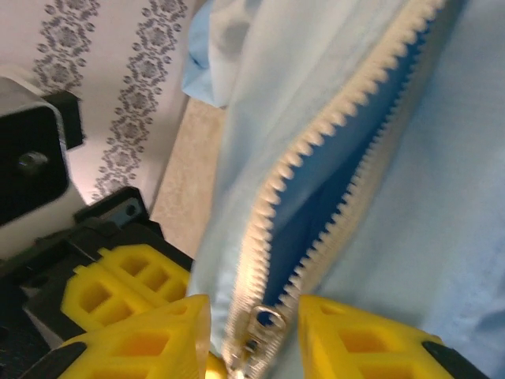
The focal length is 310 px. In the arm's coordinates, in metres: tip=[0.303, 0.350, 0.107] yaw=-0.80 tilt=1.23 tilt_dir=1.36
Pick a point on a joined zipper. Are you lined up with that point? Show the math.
Joined zipper: at (253, 359)
Spot straight below the gripper: (425, 319)
Error right in the picture: about -0.008 m
Error up in the picture: about -0.014 m
Picture right, in the arm's axes = (cos(yaw), sin(yaw)) = (cos(-0.80), sin(-0.80)) = (0.697, -0.717)
Picture up, in the arm's axes = (-sin(yaw), cos(yaw)) = (0.717, 0.697)
Move = error right * picture right + error up * picture up = -0.008 * (0.697, -0.717) + (-0.014) * (0.717, 0.697) = (-0.016, -0.004) m
Goal = tip + move = (0.303, 0.350) + (-0.016, -0.004) = (0.287, 0.346) m
Length of the move = sqrt((-0.016)^2 + (-0.004)^2) = 0.016 m
Lined up (within 0.02 m)? 0.016 < 0.02, so yes
